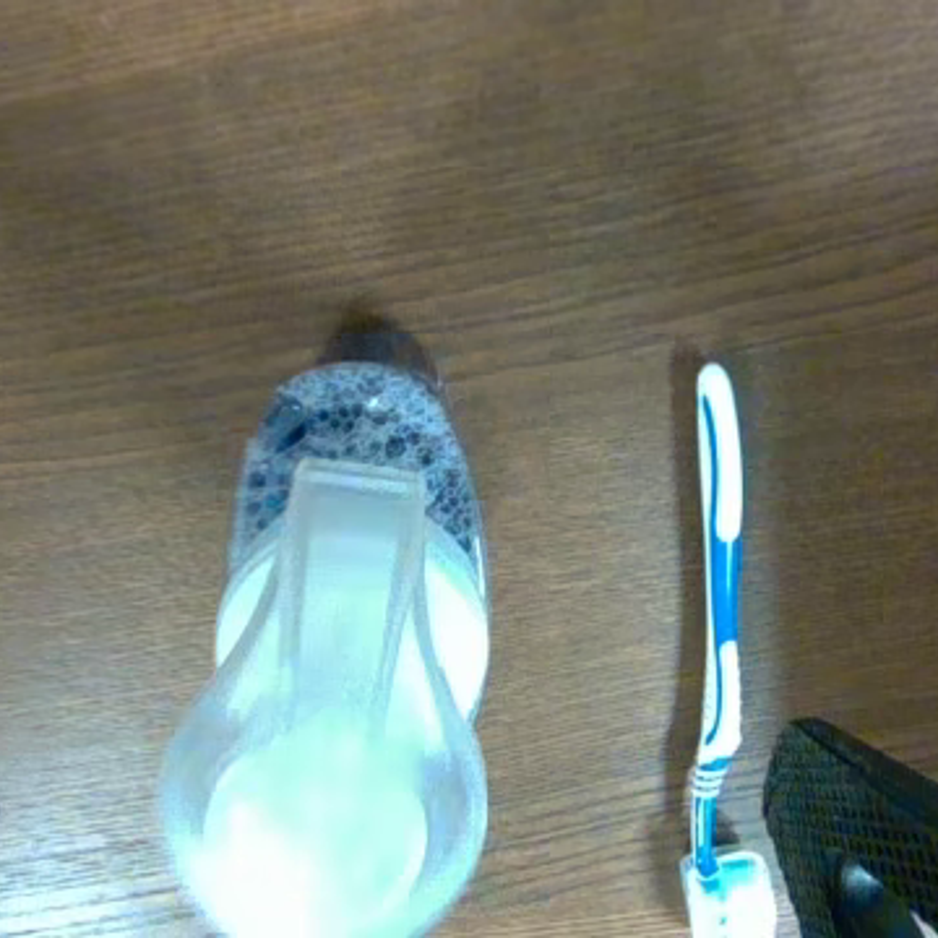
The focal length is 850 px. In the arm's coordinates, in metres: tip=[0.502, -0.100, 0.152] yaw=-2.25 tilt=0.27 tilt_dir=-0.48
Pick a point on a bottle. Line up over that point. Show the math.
Bottle: pixel (321, 790)
Going straight down, the gripper lands at: (376, 768)
Gap right in the picture ~ -0.005 m
Gap up in the picture ~ 0.003 m
Picture right, in the arm's axes = (cos(yaw), sin(yaw)) = (cos(-2.25), sin(-2.25)) = (-0.628, -0.778)
Picture up, in the arm's axes = (-sin(yaw), cos(yaw)) = (0.778, -0.628)
Move = gap right * picture right + gap up * picture up = -0.005 * (-0.628, -0.778) + 0.003 * (0.778, -0.628) = (0.005, 0.002) m
Goal = tip + move = (0.502, -0.100) + (0.005, 0.002) = (0.507, -0.098) m
Distance to move = sqrt(0.005**2 + 0.002**2) = 0.005 m
Lined up before the move (within 0.02 m)? 0.005 < 0.02, so yes
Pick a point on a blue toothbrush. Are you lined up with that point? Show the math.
Blue toothbrush: pixel (728, 876)
Going straight down, the gripper lands at: (376, 768)
Gap right in the picture ~ 0.101 m
Gap up in the picture ~ -0.122 m
Picture right, in the arm's axes = (cos(yaw), sin(yaw)) = (cos(-2.25), sin(-2.25)) = (-0.628, -0.778)
Picture up, in the arm's axes = (-sin(yaw), cos(yaw)) = (0.778, -0.628)
Move = gap right * picture right + gap up * picture up = 0.101 * (-0.628, -0.778) + (-0.122) * (0.778, -0.628) = (-0.158, -0.002) m
Goal = tip + move = (0.502, -0.100) + (-0.158, -0.002) = (0.344, -0.102) m
Distance to move = sqrt((-0.158)**2 + (-0.002)**2) = 0.158 m
Lined up (within 0.02 m)? 0.158 >= 0.02, so no
